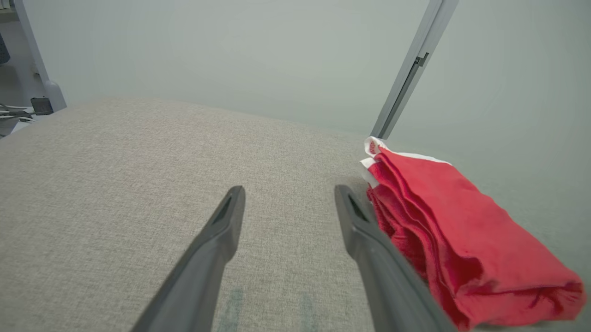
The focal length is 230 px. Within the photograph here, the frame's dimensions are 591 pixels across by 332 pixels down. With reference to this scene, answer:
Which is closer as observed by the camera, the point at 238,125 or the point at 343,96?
the point at 238,125

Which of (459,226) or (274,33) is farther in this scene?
(274,33)

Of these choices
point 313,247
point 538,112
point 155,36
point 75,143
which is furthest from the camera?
point 538,112

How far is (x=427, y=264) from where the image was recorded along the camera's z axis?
154 mm

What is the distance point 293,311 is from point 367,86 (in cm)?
57.1

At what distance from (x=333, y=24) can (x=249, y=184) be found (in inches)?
18.15

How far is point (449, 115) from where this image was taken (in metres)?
0.640

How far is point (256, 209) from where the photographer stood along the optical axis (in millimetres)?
207

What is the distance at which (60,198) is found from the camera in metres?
0.182

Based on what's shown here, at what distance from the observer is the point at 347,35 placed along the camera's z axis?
1.735ft

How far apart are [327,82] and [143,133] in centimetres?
44.7

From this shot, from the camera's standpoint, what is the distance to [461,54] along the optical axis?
1.807 feet

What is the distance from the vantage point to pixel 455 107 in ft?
2.052

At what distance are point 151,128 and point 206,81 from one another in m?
0.336

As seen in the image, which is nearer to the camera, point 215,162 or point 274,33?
point 215,162

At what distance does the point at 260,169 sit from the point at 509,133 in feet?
2.619

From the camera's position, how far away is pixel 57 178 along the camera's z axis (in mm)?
198

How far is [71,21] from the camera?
1.621 ft

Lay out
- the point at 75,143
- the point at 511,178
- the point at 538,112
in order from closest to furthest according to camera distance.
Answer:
1. the point at 75,143
2. the point at 511,178
3. the point at 538,112

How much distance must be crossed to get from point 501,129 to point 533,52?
0.215 metres

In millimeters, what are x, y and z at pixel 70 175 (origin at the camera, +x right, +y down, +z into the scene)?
(-207, 14, 203)

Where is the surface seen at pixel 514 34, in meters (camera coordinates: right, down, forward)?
(0.530, -0.303, 0.517)

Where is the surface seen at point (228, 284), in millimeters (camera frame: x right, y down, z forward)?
(-44, 84, 152)
